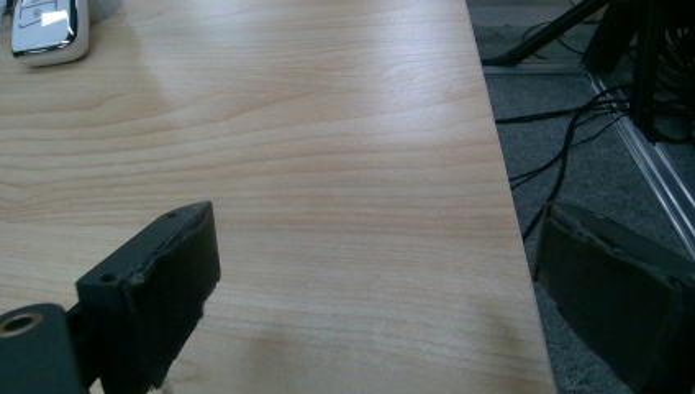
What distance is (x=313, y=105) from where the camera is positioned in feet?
0.582

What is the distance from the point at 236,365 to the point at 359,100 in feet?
0.418

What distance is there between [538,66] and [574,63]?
0.397 ft

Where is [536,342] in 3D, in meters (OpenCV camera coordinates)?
(0.055, 0.042, 0.103)

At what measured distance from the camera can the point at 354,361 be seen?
10.4cm

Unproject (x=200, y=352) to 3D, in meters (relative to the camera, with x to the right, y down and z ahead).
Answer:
(-0.045, 0.047, 0.108)

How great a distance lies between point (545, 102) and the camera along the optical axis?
3.664 ft

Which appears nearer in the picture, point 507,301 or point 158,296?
point 158,296

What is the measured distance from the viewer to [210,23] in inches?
9.45

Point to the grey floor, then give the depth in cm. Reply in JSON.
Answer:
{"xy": [589, 164], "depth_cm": 95.4}

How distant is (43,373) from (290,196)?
101 millimetres

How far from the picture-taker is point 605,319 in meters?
0.070

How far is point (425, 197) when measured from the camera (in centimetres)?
13.8

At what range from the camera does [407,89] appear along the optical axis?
0.592 ft

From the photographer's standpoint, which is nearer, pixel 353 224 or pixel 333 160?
pixel 353 224

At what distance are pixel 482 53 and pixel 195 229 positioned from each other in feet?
4.721

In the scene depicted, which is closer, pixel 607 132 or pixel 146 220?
pixel 146 220

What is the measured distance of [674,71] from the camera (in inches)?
40.58
